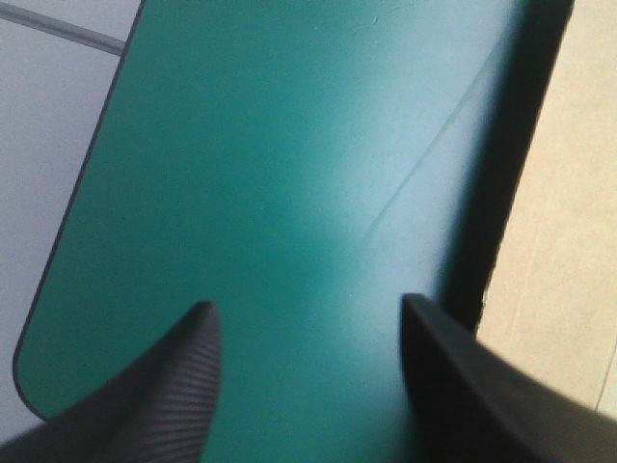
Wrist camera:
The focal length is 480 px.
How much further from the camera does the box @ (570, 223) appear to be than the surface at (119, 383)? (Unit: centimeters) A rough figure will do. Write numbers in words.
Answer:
Seventeen centimetres.
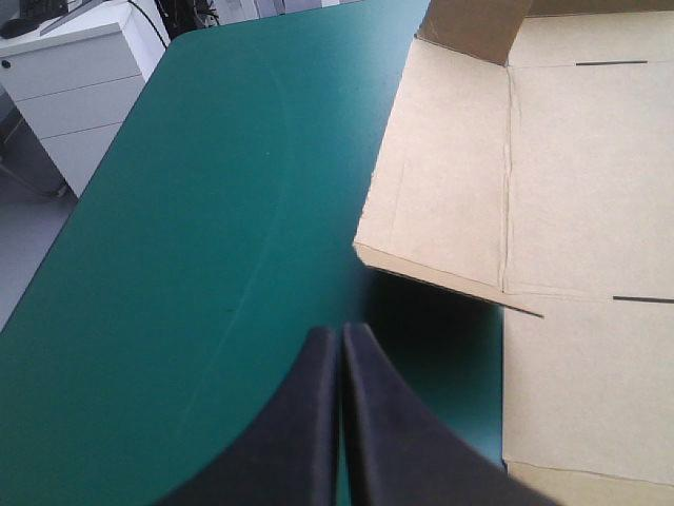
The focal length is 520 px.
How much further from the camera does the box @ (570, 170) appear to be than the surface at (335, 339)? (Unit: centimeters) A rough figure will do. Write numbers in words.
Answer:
Twenty-seven centimetres.
